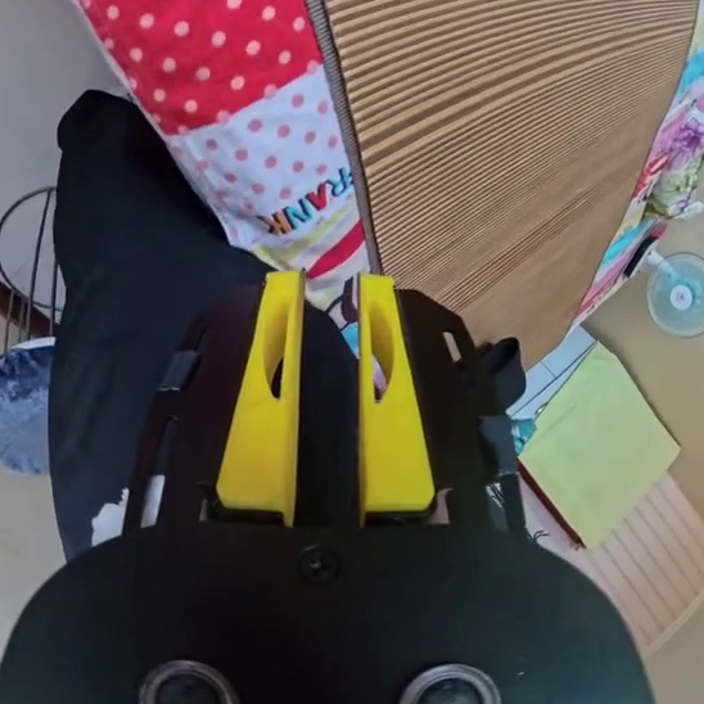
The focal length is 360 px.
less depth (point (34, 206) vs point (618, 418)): point (34, 206)
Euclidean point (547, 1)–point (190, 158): 0.446 m
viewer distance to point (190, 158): 0.257 m
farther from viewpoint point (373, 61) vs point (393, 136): point (393, 136)
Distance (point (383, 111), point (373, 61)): 0.053 m
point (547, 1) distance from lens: 0.254 m
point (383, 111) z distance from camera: 0.289 m
